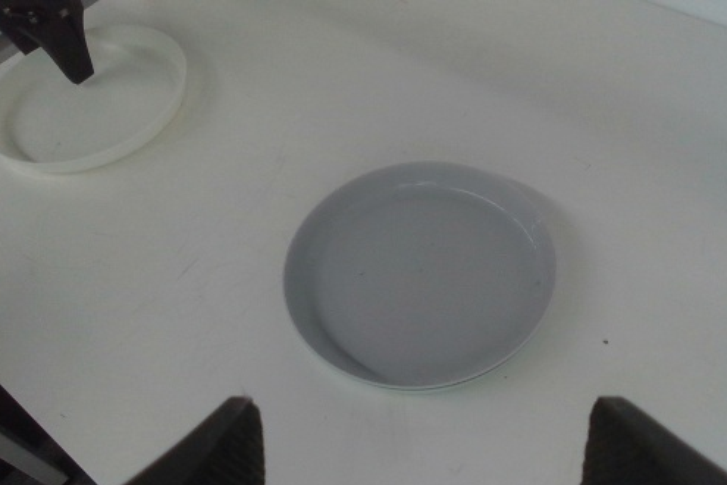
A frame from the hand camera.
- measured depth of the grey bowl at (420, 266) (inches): 17.9
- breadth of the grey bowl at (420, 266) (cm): 17.9
